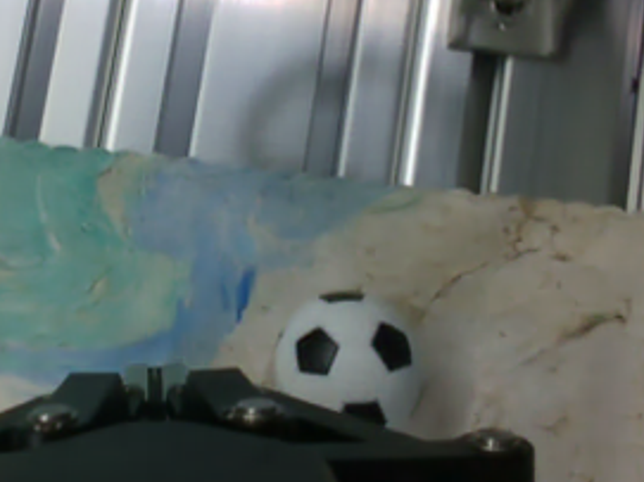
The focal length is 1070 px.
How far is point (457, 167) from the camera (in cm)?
28.1
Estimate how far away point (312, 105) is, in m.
0.282
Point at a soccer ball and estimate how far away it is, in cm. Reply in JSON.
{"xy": [343, 362], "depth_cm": 24.1}
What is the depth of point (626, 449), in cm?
27.0
